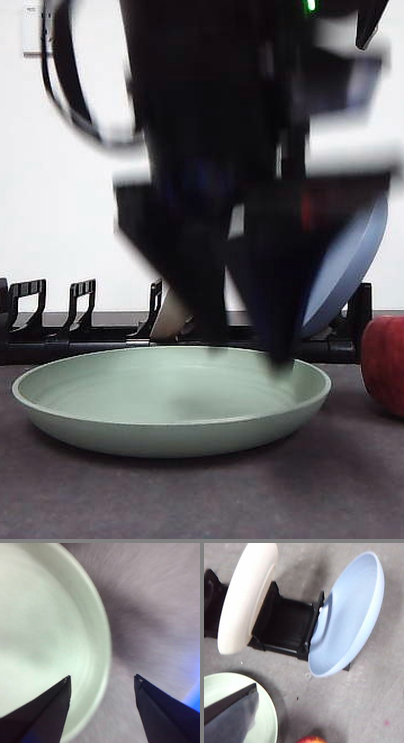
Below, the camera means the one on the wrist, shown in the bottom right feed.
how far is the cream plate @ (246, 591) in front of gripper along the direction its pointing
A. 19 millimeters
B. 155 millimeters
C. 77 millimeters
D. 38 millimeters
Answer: B
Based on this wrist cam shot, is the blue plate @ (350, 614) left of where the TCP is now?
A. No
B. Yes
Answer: A
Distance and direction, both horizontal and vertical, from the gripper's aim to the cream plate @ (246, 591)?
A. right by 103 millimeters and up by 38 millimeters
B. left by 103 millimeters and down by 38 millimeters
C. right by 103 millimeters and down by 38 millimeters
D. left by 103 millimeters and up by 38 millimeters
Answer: D
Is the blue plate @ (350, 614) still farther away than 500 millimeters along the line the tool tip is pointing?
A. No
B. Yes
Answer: A
